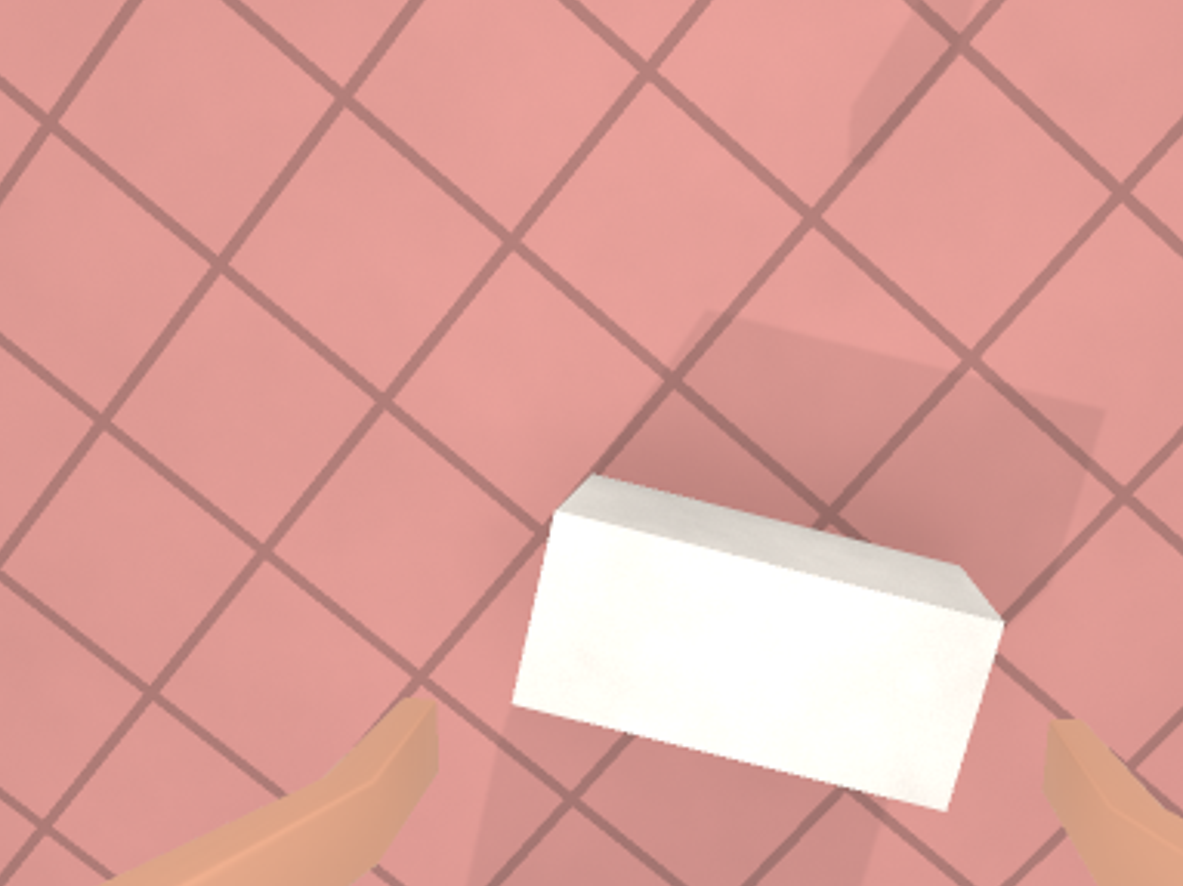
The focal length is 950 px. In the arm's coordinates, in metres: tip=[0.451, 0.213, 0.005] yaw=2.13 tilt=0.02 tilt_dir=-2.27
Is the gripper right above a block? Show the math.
Block: pixel (758, 640)
Going straight down, the gripper lands at: (745, 614)
Offset right in the image ≈ 0.003 m
Offset up in the image ≈ -0.006 m
Image right, in the arm's axes = (cos(yaw), sin(yaw)) = (cos(2.13), sin(2.13)) = (-0.531, 0.848)
Image up, in the arm's axes = (-sin(yaw), cos(yaw)) = (-0.848, -0.531)
Move = offset right * image right + offset up * image up = 0.003 * (-0.531, 0.848) + (-0.006) * (-0.848, -0.531) = (0.003, 0.006) m
Goal = tip + move = (0.451, 0.213) + (0.003, 0.006) = (0.454, 0.219) m
Length of the move = sqrt(0.003^2 + 0.006^2) = 0.007 m
Lined up (within 0.02 m)? 0.007 < 0.02, so yes
